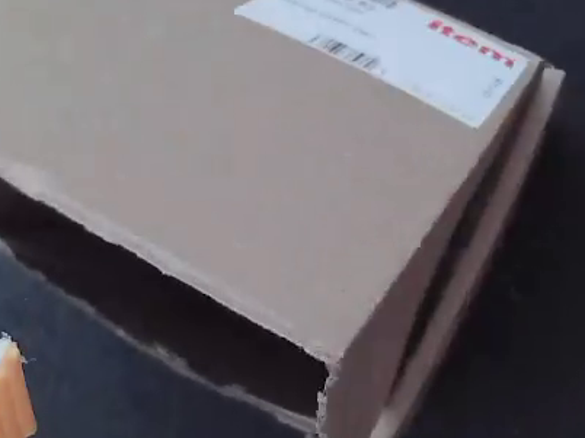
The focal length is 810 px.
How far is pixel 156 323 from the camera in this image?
27.5cm

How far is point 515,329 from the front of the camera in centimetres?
30.4

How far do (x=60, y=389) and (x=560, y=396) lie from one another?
0.751 ft

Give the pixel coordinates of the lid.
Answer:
[175,137]

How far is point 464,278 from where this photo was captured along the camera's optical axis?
22.7 cm

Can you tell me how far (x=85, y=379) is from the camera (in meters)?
0.36

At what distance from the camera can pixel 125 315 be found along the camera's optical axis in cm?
27.2

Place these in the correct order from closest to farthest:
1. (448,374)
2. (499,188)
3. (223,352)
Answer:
(499,188) < (223,352) < (448,374)

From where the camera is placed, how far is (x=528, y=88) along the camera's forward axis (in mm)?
215

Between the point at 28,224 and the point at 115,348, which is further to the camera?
the point at 115,348

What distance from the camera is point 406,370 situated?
23.0cm

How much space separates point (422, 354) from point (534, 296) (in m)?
0.09

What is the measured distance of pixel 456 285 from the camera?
226mm

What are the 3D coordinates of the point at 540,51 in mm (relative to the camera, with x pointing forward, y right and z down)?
(301, 98, -67)

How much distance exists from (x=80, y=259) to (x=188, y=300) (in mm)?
45

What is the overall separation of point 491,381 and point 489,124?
0.15m

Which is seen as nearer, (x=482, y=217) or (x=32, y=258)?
(x=482, y=217)

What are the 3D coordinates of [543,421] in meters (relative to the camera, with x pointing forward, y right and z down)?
(0.300, 0.100, 0.081)
